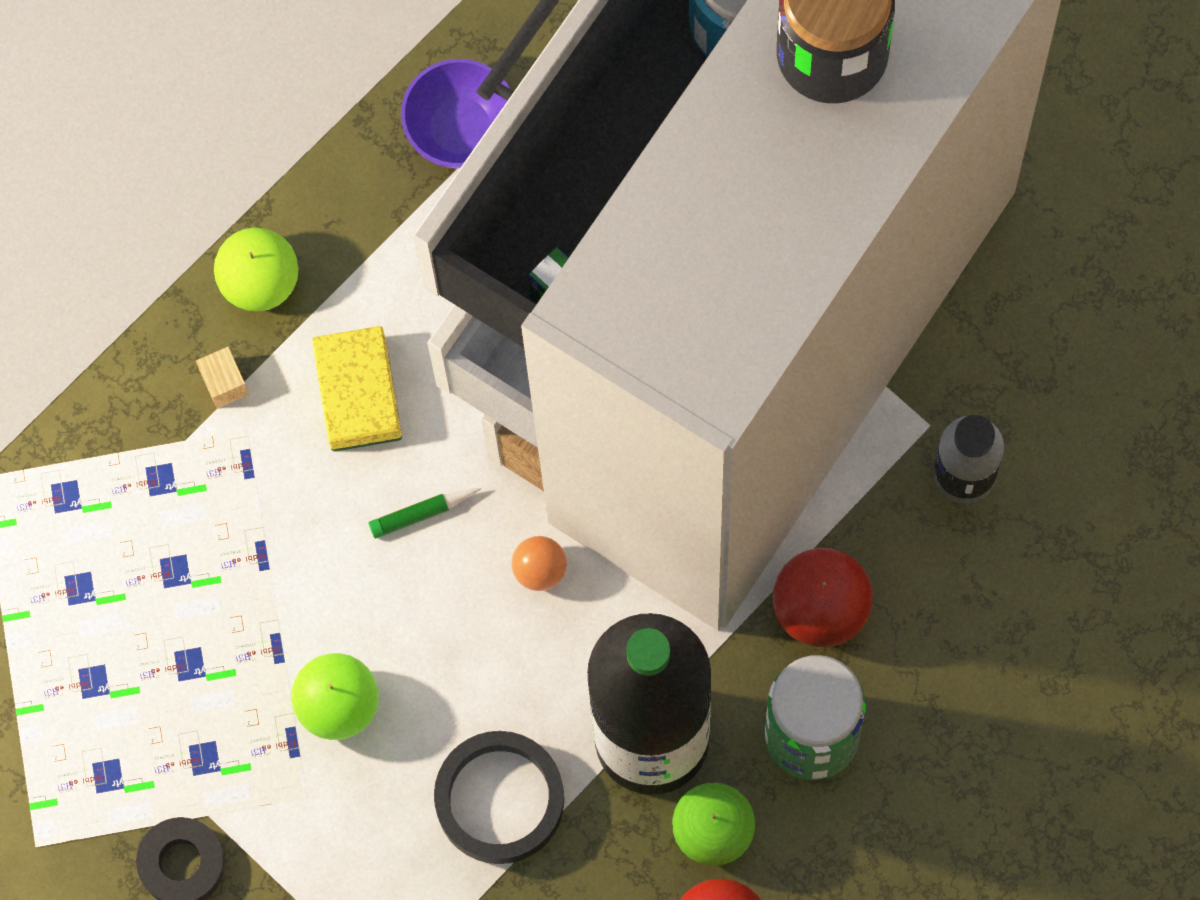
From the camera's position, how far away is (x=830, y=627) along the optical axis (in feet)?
9.858

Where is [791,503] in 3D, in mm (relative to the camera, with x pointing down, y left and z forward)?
(40, -144, 2998)

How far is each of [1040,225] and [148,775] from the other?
2.697ft

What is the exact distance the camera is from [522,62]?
3.194 meters

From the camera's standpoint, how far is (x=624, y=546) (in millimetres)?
2998

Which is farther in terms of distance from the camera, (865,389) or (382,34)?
(382,34)

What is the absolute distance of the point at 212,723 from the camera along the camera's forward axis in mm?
3054

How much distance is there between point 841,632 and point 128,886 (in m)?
0.575

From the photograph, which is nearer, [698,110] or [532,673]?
[698,110]

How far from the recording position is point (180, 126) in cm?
411.9

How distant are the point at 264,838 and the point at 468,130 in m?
0.589

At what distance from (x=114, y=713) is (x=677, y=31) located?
28.03 inches

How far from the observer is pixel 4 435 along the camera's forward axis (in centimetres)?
403.4

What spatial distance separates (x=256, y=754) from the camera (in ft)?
9.994

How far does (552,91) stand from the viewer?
2.670 m

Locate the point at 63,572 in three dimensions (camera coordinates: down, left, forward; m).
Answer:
(0.095, 0.417, 3.088)
